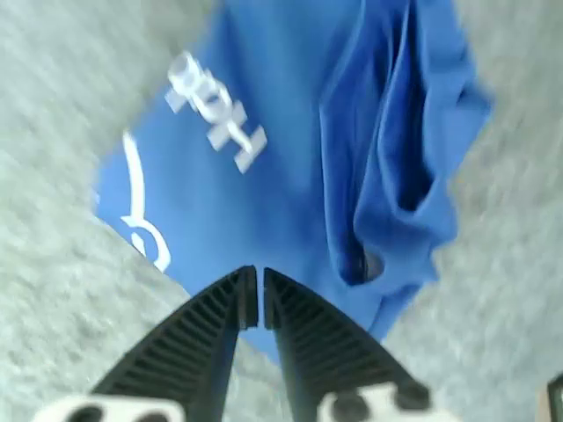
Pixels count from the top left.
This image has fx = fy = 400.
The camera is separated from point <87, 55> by 182 mm.
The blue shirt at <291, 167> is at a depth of 185 mm.
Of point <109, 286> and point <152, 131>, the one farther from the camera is point <109, 286>.
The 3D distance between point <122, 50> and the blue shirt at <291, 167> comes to 93 mm.
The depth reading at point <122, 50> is 181 mm.
